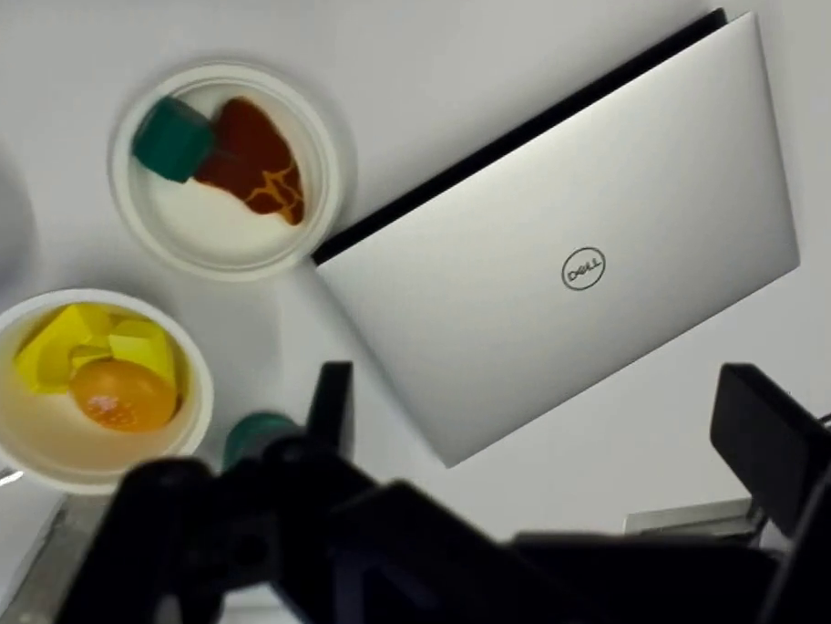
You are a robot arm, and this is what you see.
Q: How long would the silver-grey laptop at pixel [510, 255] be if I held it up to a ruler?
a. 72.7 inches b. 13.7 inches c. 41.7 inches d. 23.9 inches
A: b.
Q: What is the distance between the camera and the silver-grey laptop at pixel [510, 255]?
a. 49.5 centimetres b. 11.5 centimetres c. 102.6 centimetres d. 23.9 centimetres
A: a.
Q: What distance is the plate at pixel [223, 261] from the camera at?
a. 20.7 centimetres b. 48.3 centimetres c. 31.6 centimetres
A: b.
